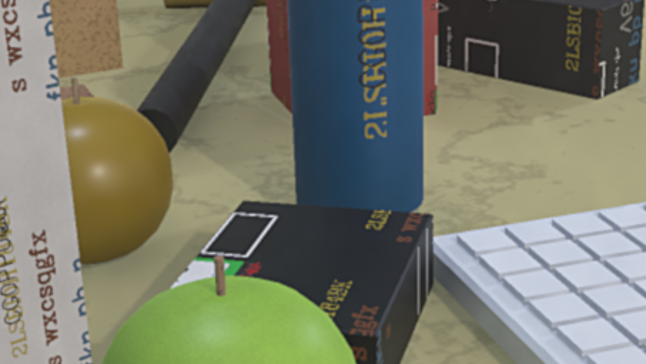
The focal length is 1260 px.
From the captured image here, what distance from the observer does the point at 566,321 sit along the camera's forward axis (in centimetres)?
39.9

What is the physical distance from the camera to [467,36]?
2.303 feet

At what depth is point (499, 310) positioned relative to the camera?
0.414 m

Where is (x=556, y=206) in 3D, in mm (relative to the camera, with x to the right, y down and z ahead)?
(97, 10, 528)

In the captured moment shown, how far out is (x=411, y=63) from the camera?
0.491 meters

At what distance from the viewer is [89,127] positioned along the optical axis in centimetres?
46.0

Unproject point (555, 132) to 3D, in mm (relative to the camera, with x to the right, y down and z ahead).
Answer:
(111, -24, 613)

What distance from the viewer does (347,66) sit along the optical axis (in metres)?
0.481

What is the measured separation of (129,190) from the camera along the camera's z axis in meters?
0.460

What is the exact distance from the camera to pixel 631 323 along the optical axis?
39.5cm

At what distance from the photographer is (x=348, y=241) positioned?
0.430 meters
